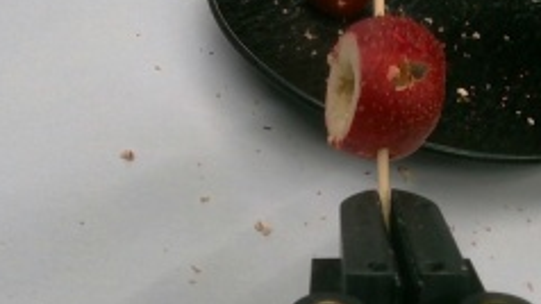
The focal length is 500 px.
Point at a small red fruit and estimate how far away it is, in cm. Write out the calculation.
Location: (385, 60)
Endpoints: (385, 17), (385, 146)
Span in pixels = 146 - 17 = 129 px
True span ≈ 2.3 cm
Distance = focal length × true span / span in pixels = 500 × 2.3 / 129 = 8.9 cm
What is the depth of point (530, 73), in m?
0.216
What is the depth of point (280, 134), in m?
0.185
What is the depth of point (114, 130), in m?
0.175
